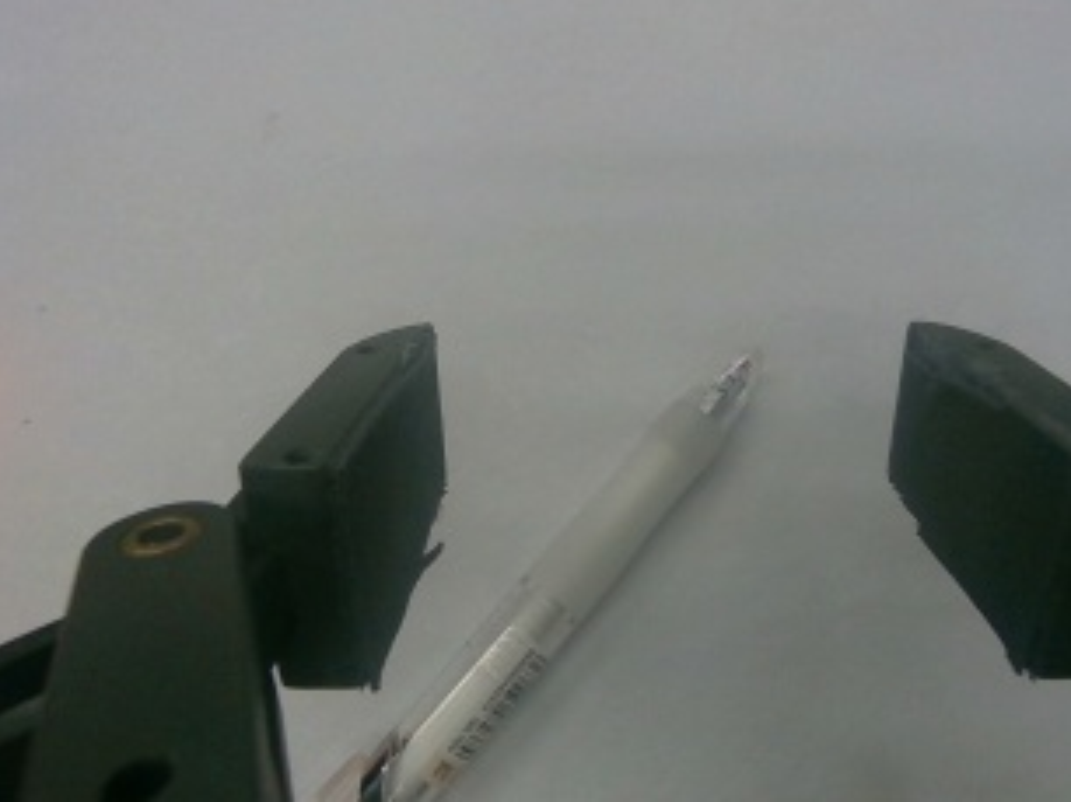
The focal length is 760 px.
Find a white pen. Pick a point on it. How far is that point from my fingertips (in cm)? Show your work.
Where the fingertips would meet: pixel (675, 426), depth ≈ 11.2 cm
White pen: pixel (575, 576), depth ≈ 12.6 cm
Ahead = object depth − fingertip depth = 12.6 − 11.2 = 1.4 cm
Right of the fingertips ≈ -1.5 cm
Down from the fingertips ≈ 2.6 cm
Total distance = √(ahead² + right² + down²) = √(1.4² + (-1.5)² + 2.6²) = 3.3 cm
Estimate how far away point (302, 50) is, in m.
0.188
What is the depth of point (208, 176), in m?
0.173
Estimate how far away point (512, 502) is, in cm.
13.4
